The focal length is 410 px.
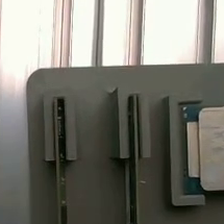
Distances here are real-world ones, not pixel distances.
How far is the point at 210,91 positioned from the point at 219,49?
27 mm

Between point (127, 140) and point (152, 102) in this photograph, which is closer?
point (127, 140)

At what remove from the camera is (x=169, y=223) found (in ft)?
0.733

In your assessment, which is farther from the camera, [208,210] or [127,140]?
[208,210]

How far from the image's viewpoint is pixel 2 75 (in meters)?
0.225

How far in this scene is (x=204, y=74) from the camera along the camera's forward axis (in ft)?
0.775

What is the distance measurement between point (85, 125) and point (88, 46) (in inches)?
1.79

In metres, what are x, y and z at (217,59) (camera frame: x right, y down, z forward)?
(0.058, -0.028, 0.245)

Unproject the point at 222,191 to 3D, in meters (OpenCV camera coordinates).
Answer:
(0.059, 0.043, 0.230)

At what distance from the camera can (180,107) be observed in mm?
221

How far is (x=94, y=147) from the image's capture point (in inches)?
8.74

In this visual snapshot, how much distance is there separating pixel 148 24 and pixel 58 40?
2.00 inches

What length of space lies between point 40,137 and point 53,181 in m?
0.025

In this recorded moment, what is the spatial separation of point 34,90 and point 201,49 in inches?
3.79

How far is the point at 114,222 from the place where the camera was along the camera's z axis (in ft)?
0.718

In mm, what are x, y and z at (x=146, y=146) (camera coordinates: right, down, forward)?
(16, 17, 204)

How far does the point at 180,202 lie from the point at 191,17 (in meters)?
0.104

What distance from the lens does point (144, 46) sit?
239mm

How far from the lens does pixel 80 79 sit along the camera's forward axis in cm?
22.6

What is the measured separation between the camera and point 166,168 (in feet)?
0.738
